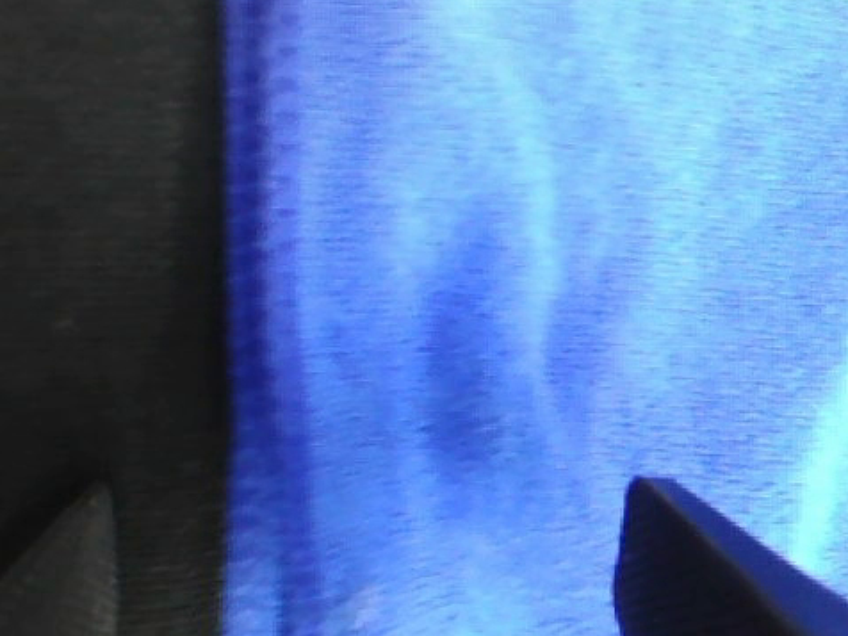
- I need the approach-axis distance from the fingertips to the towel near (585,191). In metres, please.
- 0.028 metres
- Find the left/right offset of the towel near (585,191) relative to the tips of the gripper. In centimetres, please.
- 3.3 centimetres to the right
